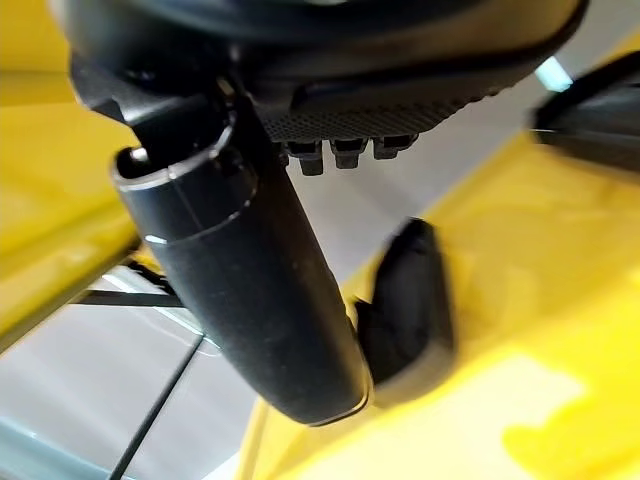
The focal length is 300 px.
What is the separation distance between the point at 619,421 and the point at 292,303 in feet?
0.56

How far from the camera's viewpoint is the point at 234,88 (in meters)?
0.05

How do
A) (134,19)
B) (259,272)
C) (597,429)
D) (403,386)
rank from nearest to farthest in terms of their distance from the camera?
(134,19) → (259,272) → (597,429) → (403,386)

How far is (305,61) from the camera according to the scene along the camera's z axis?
47 millimetres

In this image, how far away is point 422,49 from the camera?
4.8 cm

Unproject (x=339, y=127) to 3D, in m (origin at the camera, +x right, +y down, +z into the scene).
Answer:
(0.005, -0.029, 0.072)

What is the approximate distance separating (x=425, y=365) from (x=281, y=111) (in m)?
0.20

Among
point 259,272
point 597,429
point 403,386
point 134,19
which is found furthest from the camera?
point 403,386

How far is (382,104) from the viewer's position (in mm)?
62

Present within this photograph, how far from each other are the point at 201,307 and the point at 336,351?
0.117 feet

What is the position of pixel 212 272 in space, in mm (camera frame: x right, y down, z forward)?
(-21, 5, 60)

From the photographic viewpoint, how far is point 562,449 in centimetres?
14.2

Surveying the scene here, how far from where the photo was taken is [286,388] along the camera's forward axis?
78 mm

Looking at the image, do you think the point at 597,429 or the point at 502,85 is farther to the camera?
the point at 597,429

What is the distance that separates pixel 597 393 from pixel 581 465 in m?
0.03

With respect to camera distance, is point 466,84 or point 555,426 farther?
point 555,426

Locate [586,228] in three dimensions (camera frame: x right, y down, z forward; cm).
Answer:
(17.7, -1.3, 19.9)

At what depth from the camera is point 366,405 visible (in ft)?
0.31

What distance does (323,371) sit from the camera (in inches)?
3.10

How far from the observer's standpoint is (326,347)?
0.08 m

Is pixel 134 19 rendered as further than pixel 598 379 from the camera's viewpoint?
No

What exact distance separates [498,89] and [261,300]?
6.5cm

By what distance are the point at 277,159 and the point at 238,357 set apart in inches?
1.86
